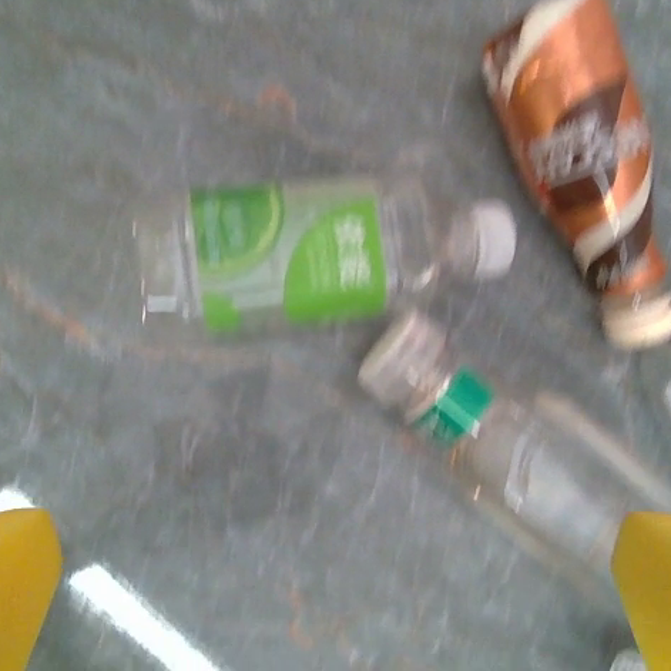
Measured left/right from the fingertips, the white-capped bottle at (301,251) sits 1.4 cm to the left.
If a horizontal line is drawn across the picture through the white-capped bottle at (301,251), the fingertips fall below it.
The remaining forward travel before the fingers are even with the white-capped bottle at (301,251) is 13.8 cm.
